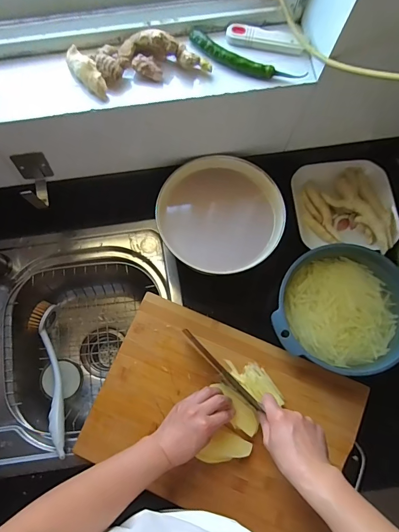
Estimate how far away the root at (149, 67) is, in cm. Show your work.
Opposite edges: (74, 78), (197, 53)
Physical span across the view ~ 16.0 cm
Span in the image = sqrt((197 - 74)**2 + (78 - 53)**2) = 126 px
Focal length ~ 350 px
Distance = focal length * physical span / span in the image = 350 * 16.0 / 126 = 44.4 cm
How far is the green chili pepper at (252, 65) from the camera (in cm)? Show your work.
Opposite edges: (189, 34), (302, 78)
Physical span across the view ~ 15.7 cm
Span in the image = sqrt((302 - 189)**2 + (78 - 34)**2) = 121 px
Distance = focal length * physical span / span in the image = 350 * 15.7 / 121 = 45.4 cm
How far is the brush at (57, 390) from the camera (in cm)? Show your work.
Opposite edges: (43, 301), (58, 457)
Physical span across the view ~ 28.2 cm
Span in the image = sqrt((58 - 43)**2 + (457 - 301)**2) = 157 px
Distance = focal length * physical span / span in the image = 350 * 28.2 / 157 = 62.9 cm
